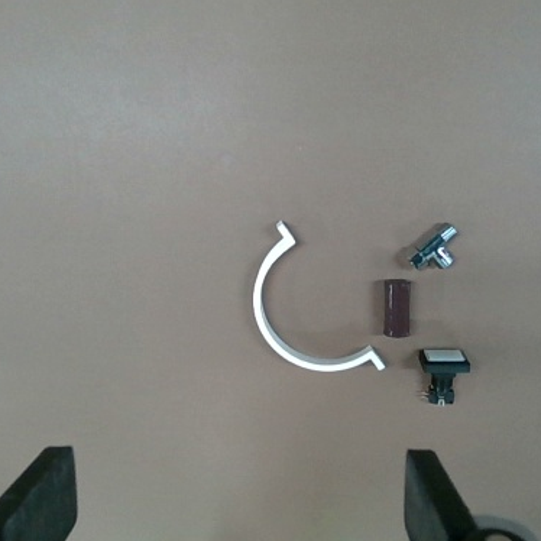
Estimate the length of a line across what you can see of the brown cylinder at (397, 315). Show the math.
Actual span ≈ 6.4 cm
Endpoints: (397, 279), (397, 337)
Apparent span = 337 - 279 = 58 px
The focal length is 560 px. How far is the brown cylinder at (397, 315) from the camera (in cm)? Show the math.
Distance = focal length · actual span / apparent span = 560 · 6.4 / 58 = 61.8 cm
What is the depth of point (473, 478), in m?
0.67
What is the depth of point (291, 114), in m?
0.61
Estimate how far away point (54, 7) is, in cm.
60.3
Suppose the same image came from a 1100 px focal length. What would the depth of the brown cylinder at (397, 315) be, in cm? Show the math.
Distance = focal length · actual span / apparent span = 1100 · 6.4 / 58 = 121.4 cm
